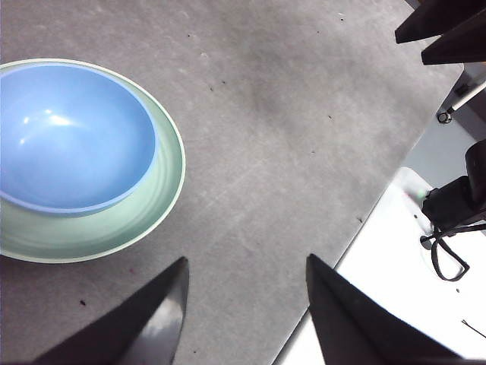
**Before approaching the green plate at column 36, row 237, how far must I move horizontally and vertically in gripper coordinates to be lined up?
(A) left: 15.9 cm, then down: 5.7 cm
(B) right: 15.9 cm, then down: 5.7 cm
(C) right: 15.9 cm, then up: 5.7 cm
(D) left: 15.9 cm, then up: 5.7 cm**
A

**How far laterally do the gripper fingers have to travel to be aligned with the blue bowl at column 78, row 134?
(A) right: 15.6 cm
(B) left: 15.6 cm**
B

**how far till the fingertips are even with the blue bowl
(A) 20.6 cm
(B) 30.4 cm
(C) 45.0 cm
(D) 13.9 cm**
A

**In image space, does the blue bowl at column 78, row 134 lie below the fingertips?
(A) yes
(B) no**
B

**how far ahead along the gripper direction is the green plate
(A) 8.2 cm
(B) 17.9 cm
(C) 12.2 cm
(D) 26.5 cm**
C

